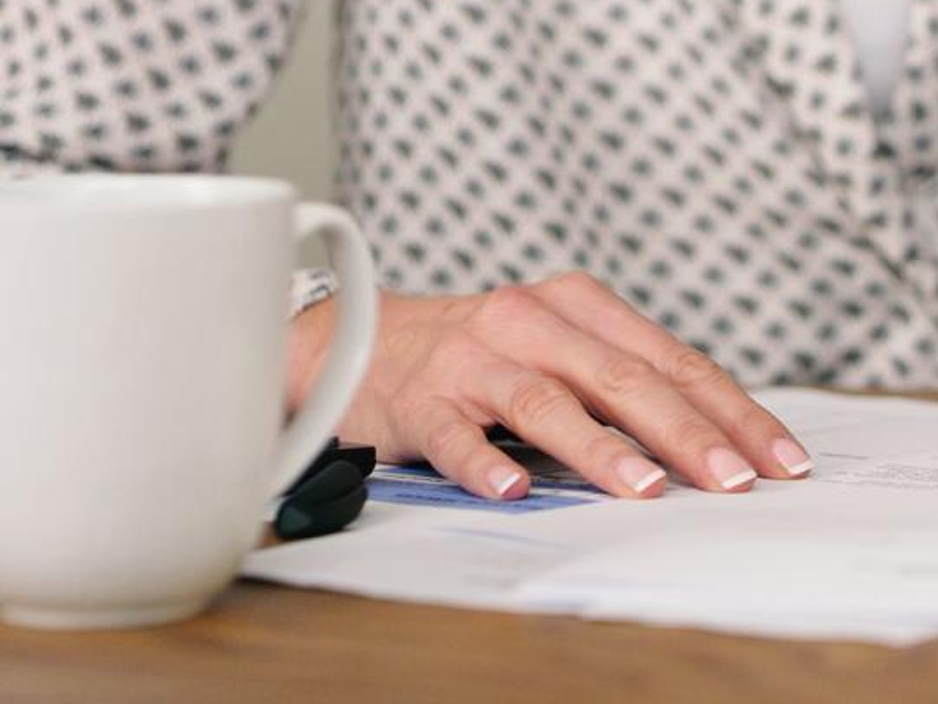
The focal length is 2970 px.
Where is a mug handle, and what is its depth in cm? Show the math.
Location: (340, 345)
Endpoints: (274, 495), (351, 217)
Size in pixels = √((351 − 274)² + (495 − 217)²) = 288 px
Actual size ≈ 7.2 cm
Depth = focal length × actual size / size in pixels = 2970 × 7.2 / 288 = 74.2 cm
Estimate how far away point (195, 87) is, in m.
1.23
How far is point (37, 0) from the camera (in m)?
1.20
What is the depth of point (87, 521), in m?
0.69
